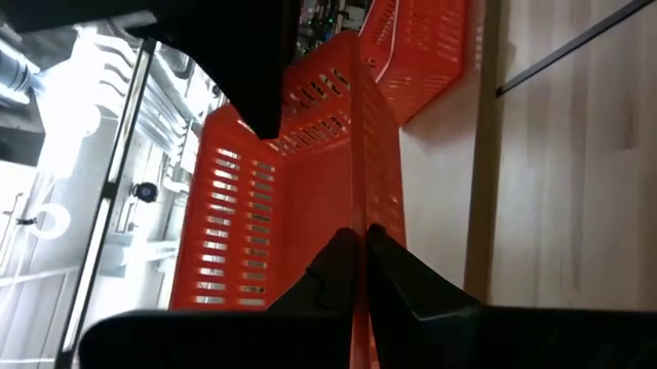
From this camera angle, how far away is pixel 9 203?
193.1 centimetres

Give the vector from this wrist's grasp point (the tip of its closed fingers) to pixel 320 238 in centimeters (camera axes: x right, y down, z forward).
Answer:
(-1.5, 0.8, 6.6)

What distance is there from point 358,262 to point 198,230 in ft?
0.343

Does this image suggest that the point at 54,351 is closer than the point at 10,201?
No

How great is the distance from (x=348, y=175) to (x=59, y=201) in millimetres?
2724

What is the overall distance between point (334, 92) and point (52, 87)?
8.525 ft

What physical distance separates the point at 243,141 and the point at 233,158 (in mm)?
11

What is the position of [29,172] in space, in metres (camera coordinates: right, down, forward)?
(-1.831, -0.088, 1.996)

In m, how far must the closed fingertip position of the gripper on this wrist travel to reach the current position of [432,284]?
0.043

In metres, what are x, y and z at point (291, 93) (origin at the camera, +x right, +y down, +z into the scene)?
(-0.020, -0.047, 0.167)

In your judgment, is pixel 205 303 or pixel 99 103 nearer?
pixel 205 303

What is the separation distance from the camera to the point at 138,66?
2613mm

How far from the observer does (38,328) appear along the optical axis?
2.146 metres

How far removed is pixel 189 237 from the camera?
16.2 cm

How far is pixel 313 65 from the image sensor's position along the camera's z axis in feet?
0.504

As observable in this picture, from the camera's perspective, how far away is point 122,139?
2536mm

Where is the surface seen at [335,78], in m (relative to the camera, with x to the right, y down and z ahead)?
(0.002, -0.051, 0.156)

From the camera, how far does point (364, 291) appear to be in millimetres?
90

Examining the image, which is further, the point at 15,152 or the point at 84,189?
the point at 84,189

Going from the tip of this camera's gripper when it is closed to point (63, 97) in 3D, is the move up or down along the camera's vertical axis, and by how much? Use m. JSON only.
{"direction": "up", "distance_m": 0.594}

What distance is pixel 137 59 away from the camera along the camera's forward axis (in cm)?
261.1

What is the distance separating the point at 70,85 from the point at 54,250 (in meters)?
1.102

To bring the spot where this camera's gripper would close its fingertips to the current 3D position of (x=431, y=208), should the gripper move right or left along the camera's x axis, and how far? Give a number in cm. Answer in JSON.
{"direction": "right", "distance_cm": 6.7}

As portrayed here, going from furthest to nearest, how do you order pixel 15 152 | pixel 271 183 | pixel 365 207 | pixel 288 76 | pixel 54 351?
1. pixel 54 351
2. pixel 15 152
3. pixel 271 183
4. pixel 288 76
5. pixel 365 207

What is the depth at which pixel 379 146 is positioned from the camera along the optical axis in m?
0.141

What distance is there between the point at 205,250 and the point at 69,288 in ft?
9.361

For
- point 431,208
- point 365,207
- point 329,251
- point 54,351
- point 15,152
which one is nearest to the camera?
point 329,251
